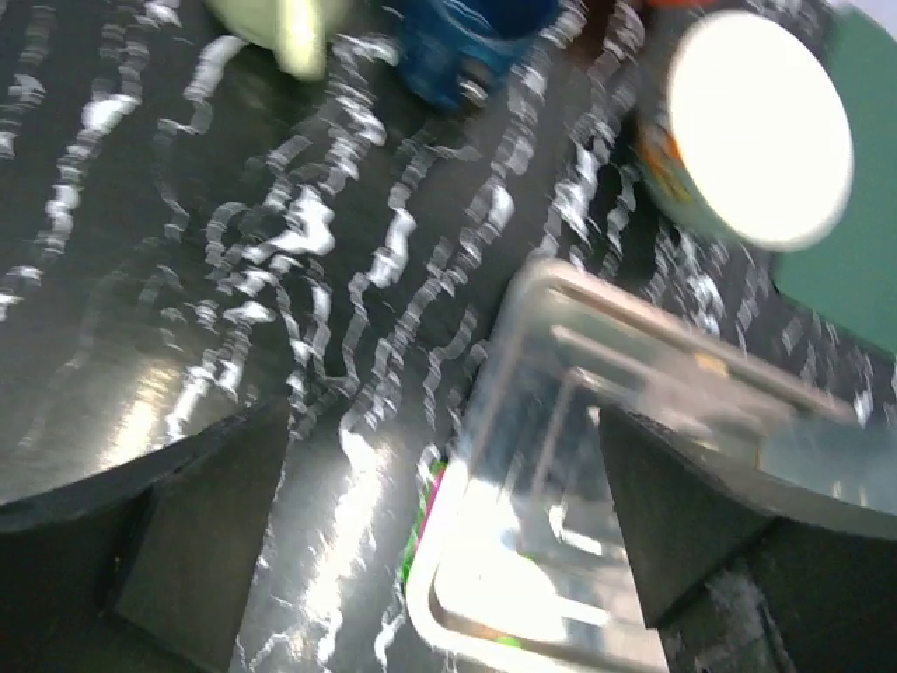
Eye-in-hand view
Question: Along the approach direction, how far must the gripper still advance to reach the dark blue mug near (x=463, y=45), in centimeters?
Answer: approx. 22.8 cm

